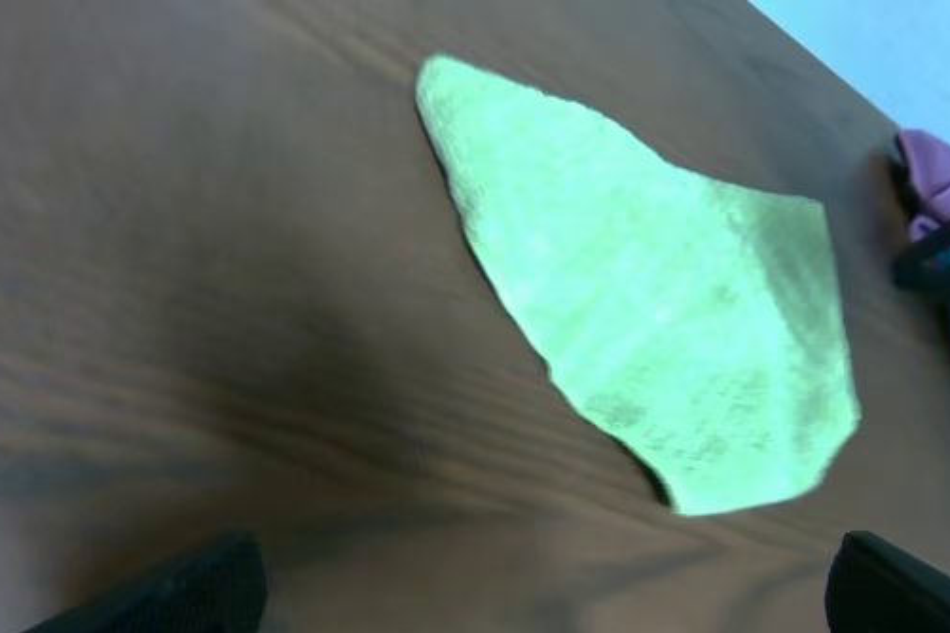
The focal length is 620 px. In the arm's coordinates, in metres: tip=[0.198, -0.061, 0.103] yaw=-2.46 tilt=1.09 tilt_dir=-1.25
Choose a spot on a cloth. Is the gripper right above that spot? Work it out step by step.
Cloth: at (658, 268)
Where the gripper would land: (313, 618)
Error right in the image ≈ 0.133 m
Error up in the image ≈ 0.169 m
Image right, in the arm's axes = (cos(yaw), sin(yaw)) = (cos(-2.46), sin(-2.46)) = (-0.777, -0.630)
Image up, in the arm's axes = (-sin(yaw), cos(yaw)) = (0.630, -0.777)
Move = error right × image right + error up × image up = 0.133 × (-0.777, -0.630) + 0.169 × (0.630, -0.777) = (0.003, -0.215) m
Target = tip + move = (0.198, -0.061) + (0.003, -0.215) = (0.201, -0.276) m
Length of the move = √(0.003² + (-0.215)²) = 0.215 m
Lined up (within 0.02 m)? 0.215 ≥ 0.02, so no
